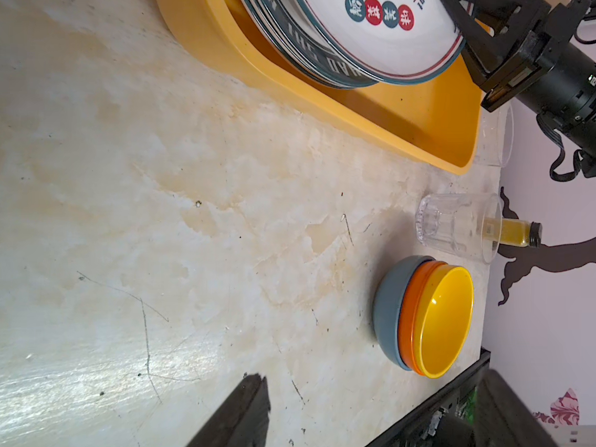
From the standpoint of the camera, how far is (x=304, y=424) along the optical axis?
0.332 m

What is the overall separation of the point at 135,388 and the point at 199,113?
0.494 feet

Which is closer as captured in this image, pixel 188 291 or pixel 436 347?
pixel 188 291

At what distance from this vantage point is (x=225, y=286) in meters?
0.255

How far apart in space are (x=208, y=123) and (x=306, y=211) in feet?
0.347

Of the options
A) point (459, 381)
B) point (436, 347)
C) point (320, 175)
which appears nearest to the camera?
point (320, 175)

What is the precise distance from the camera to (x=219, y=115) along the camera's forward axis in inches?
9.23

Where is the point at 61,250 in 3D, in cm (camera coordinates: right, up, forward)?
(-10.7, -1.0, 19.2)

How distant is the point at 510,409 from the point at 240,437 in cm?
5.9

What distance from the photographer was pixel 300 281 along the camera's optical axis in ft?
1.002

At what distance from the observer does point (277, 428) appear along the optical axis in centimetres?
30.8

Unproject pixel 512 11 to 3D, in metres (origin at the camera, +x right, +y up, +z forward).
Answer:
(0.177, 0.164, 0.252)

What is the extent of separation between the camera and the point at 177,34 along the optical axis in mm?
195

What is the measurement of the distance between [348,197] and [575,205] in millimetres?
616

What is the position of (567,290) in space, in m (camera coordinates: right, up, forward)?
(0.563, -0.133, 0.654)

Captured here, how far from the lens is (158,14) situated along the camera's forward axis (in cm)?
20.2

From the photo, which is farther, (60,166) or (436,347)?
(436,347)

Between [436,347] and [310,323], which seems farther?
[436,347]

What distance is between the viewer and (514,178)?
0.733 m

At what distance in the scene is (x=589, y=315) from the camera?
2.054 ft

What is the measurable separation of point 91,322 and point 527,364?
2.693 ft

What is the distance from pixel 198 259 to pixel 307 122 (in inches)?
5.06

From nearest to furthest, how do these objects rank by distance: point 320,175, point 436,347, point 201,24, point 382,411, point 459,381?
1. point 201,24
2. point 320,175
3. point 436,347
4. point 382,411
5. point 459,381
